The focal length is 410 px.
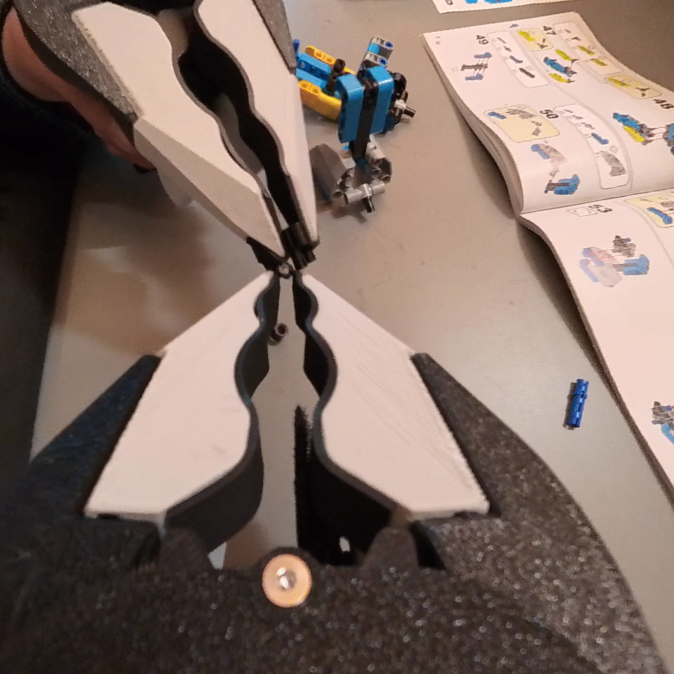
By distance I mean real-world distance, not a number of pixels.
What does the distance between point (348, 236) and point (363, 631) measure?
21.9cm

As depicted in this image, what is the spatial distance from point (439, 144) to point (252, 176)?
193mm

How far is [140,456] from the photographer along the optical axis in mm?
69

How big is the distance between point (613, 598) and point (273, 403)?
159mm

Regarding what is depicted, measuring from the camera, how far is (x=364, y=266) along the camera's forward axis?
23.9cm

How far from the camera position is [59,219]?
0.742 feet

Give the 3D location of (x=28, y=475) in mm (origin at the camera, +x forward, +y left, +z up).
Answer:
(65, 52, -23)

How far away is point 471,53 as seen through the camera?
1.034 ft

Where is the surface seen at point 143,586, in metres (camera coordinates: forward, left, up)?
(0.050, 0.024, -0.031)

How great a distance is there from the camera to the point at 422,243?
0.815ft

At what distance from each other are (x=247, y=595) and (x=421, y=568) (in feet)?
0.080

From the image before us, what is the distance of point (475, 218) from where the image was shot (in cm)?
25.9

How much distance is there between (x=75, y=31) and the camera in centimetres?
11.7

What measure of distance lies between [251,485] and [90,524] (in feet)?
0.083

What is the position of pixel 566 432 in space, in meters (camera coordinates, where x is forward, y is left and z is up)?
(0.212, -0.107, -0.044)

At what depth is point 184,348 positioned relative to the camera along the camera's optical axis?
9.4 centimetres

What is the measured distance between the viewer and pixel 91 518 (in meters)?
0.061
